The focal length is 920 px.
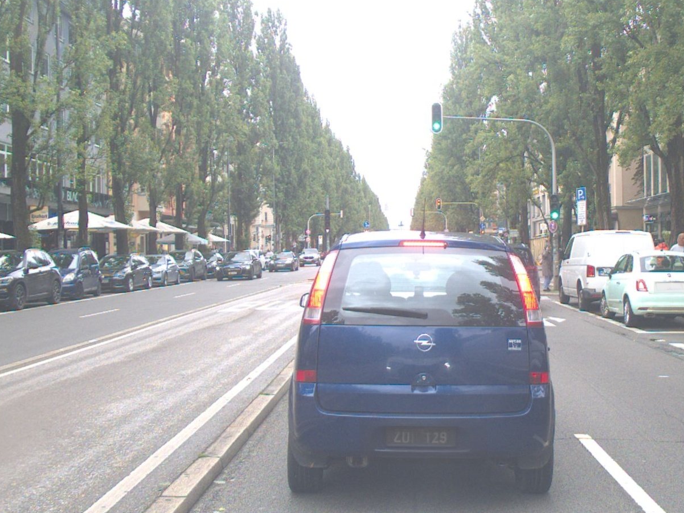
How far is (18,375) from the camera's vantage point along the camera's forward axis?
10.7 m

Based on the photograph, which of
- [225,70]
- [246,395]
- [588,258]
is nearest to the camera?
[246,395]

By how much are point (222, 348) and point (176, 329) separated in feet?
12.0

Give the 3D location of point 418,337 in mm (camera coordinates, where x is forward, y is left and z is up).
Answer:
(5322, -446, -451)

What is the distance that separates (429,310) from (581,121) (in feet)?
134

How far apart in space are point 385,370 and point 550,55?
132 feet

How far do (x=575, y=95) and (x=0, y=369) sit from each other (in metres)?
44.9

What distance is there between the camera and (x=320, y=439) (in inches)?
210

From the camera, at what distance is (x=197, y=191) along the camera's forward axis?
68923mm

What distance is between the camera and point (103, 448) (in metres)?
6.68

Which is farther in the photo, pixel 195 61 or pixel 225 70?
pixel 225 70

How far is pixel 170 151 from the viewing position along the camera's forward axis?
2685 inches

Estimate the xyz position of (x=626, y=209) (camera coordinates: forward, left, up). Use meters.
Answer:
(70.44, -22.28, 3.53)

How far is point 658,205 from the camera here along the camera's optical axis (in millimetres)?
58639

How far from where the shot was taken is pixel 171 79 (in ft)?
227

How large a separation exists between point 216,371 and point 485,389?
19.8 ft

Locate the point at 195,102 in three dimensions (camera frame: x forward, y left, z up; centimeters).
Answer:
(6939, 1084, 1091)

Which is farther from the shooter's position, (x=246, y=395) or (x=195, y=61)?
(x=195, y=61)

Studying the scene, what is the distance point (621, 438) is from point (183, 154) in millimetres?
58002

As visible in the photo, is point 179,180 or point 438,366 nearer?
point 438,366

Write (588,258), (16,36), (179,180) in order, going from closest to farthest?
(588,258) < (16,36) < (179,180)

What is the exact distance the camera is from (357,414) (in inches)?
210

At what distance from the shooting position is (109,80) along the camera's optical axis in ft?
161
